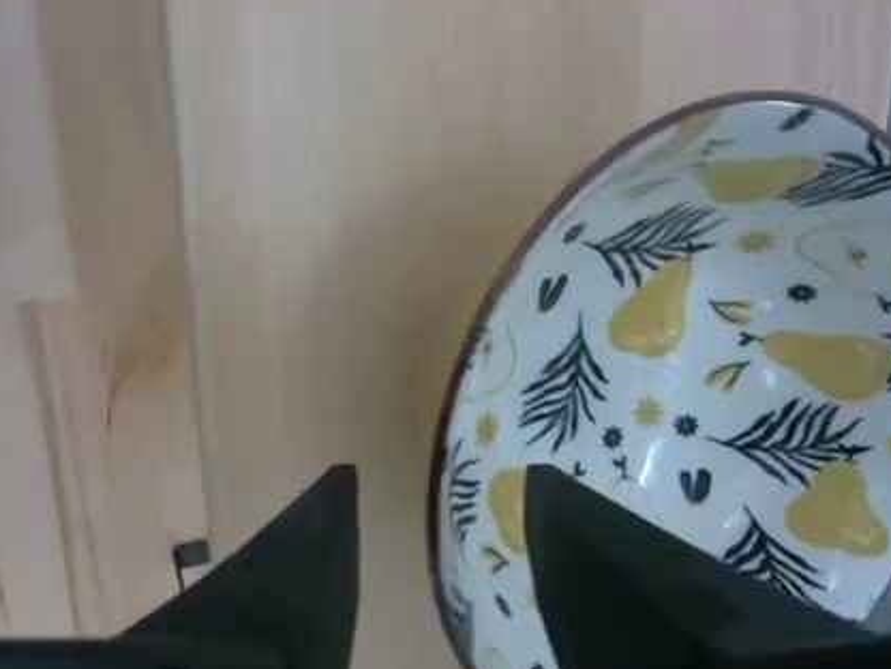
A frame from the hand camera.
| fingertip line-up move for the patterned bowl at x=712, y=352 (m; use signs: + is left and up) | (-0.07, 0.00) |
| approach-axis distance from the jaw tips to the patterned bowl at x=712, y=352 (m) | 0.05 |
